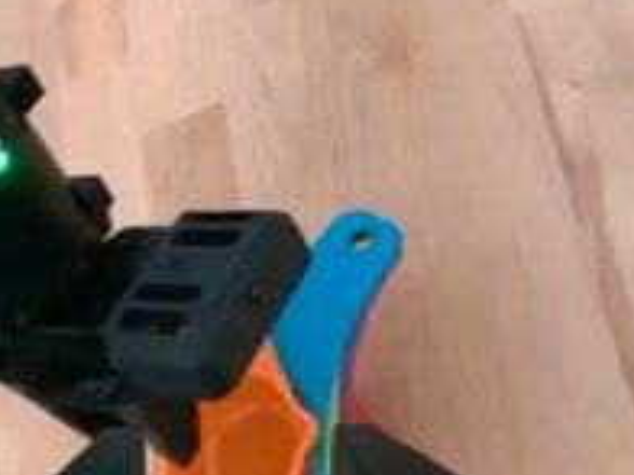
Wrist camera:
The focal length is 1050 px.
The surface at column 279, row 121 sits 50 cm from the camera.
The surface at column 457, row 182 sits 46 cm from the camera.
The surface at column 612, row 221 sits 42 cm from the camera.
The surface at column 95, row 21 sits 57 cm from the camera.
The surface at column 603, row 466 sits 40 cm from the camera.
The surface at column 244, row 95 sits 51 cm from the camera.
